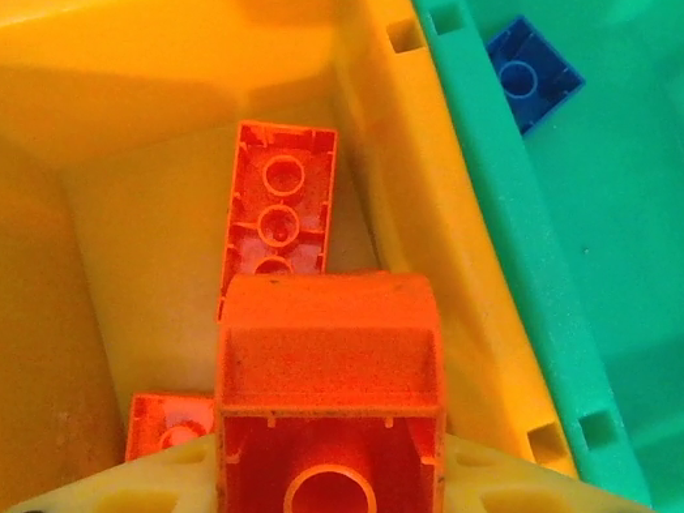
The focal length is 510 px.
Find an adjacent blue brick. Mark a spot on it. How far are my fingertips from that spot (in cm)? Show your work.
Where the fingertips would meet: at (329, 463), depth: about 9.3 cm
Adjacent blue brick: at (538, 80), depth: about 16.9 cm
Ahead = object depth - fingertip depth = 16.9 - 9.3 = 7.6 cm
Right of the fingertips: about 7.1 cm
Down from the fingertips: about -9.9 cm
Straight-line distance = sqrt(ahead^2 + right^2 + down^2) = sqrt(7.6^2 + 7.1^2 + (-9.9)^2) = 14.4 cm
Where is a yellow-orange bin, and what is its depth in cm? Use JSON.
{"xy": [73, 101], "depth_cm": 13.8}
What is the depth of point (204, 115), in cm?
17.0
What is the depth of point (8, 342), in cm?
11.8
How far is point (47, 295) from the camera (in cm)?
14.3
